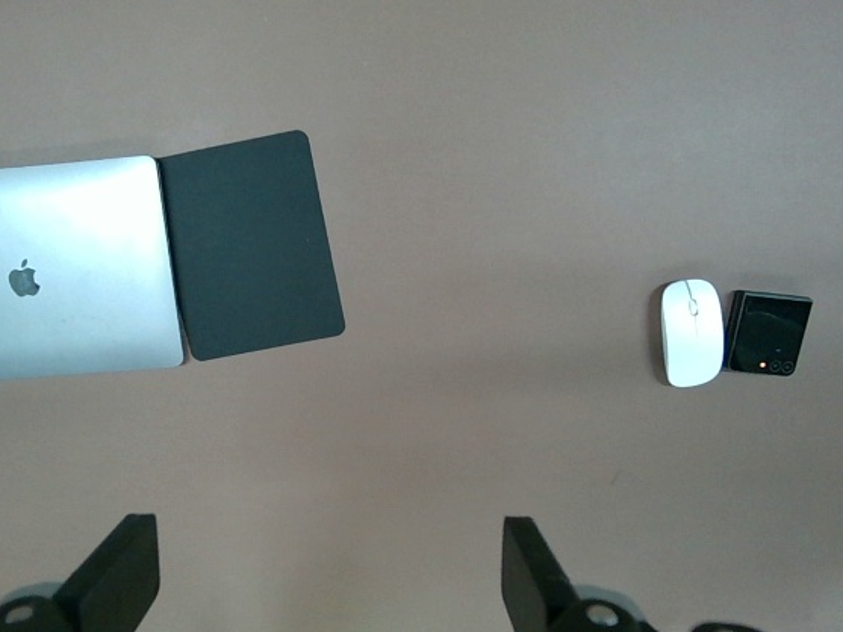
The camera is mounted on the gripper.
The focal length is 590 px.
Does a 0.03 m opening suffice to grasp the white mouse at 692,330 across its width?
No.
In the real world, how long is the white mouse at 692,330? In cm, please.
11.0
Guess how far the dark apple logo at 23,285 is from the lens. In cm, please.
58.6
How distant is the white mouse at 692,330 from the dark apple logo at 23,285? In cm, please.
67.4
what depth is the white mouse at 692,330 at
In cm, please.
58.6
